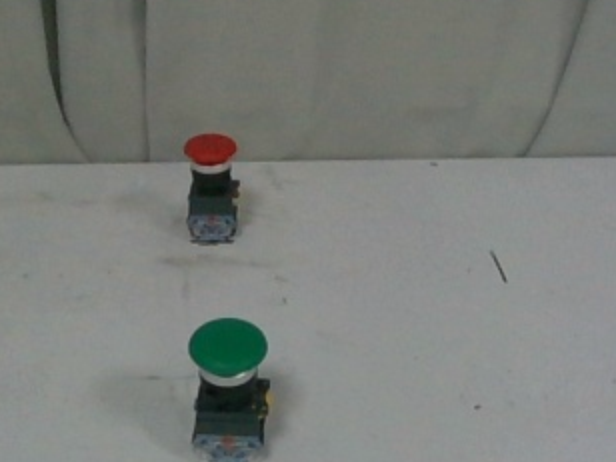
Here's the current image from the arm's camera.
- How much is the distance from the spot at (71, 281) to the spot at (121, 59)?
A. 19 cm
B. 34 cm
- A
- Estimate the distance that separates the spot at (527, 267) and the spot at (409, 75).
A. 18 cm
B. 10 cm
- A
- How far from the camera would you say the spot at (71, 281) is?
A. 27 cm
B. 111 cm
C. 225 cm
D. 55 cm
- D
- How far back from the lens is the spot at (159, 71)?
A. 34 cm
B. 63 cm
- B
